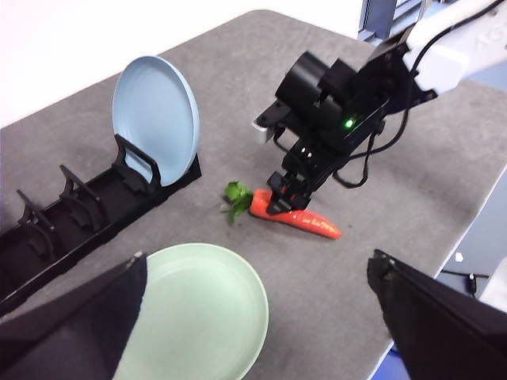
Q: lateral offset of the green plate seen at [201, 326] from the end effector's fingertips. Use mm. Left by 70 millimetres.
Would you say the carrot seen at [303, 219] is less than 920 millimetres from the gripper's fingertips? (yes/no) Yes.
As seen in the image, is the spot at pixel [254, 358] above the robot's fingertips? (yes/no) No.
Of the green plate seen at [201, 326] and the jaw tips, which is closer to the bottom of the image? The green plate seen at [201, 326].
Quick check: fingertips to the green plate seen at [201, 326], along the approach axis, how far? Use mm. 238 millimetres.
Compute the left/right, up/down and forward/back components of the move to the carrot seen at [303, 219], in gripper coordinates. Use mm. Right by 64 millimetres, down by 150 millimetres, forward by 358 millimetres.
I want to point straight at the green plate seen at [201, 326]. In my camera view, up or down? Down.
